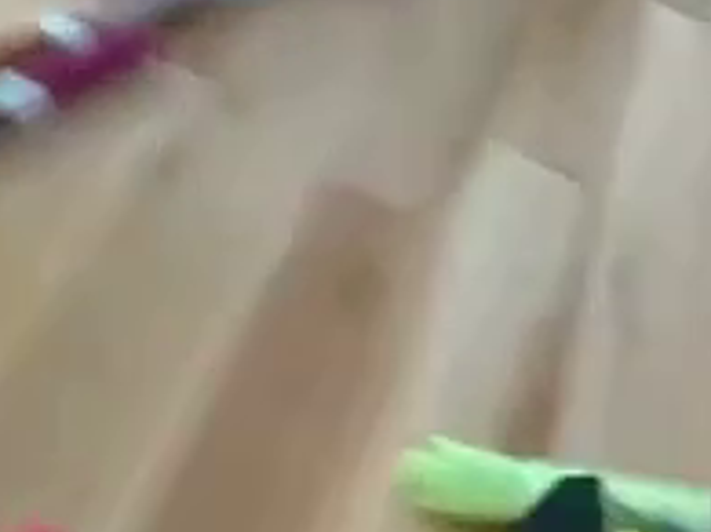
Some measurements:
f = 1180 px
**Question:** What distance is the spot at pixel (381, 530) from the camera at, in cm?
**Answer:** About 27.9 cm.

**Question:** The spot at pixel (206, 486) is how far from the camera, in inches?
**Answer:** About 10.9 in.

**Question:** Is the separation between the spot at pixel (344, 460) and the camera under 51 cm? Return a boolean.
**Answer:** True

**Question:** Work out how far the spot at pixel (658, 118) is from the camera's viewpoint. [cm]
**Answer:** About 43.4 cm.

